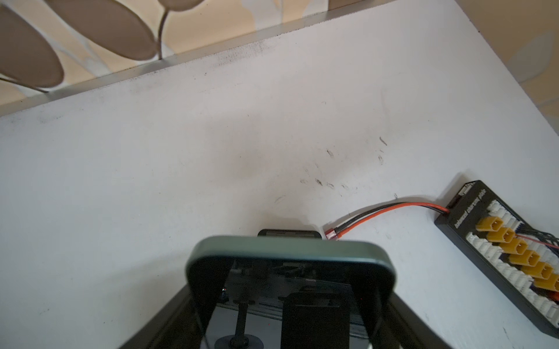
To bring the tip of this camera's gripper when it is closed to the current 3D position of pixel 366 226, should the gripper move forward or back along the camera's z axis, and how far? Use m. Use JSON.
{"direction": "forward", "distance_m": 0.130}

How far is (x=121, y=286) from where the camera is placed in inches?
8.09

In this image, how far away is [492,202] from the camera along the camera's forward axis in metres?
0.218

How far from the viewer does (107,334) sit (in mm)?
193

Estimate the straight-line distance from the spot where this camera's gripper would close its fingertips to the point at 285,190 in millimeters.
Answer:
144

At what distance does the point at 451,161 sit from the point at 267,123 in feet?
0.785

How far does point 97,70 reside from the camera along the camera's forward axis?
26.5 cm

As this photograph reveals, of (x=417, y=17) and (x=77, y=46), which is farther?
(x=417, y=17)

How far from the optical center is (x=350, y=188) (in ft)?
0.780

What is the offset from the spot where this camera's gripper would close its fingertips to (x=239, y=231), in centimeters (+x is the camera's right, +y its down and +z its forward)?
(-5.1, 1.4, 12.8)

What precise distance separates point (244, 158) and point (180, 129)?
0.310 feet

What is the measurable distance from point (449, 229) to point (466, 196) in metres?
0.041

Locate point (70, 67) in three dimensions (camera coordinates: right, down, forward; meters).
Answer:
(-0.271, -0.121, 0.248)

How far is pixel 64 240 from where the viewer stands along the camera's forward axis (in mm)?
217

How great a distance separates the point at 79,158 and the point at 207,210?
17.8 centimetres

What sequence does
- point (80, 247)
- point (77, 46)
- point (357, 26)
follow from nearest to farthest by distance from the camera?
point (80, 247), point (77, 46), point (357, 26)

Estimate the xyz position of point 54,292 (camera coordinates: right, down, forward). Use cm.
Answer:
(-23.8, 11.8, 20.3)

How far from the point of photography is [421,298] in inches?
8.11

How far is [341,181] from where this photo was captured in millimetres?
240

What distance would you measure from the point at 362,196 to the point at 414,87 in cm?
17.3

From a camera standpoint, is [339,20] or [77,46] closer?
[77,46]

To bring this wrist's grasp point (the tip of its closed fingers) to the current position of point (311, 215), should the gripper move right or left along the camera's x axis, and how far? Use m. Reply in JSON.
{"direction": "right", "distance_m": 0.032}

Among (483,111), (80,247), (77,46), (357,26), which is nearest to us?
(80,247)

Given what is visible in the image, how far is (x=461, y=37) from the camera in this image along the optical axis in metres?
0.309

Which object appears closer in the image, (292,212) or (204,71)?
(292,212)

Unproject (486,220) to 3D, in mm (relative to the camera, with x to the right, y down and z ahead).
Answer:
(219, 51, 211)

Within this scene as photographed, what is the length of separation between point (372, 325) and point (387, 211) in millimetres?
173
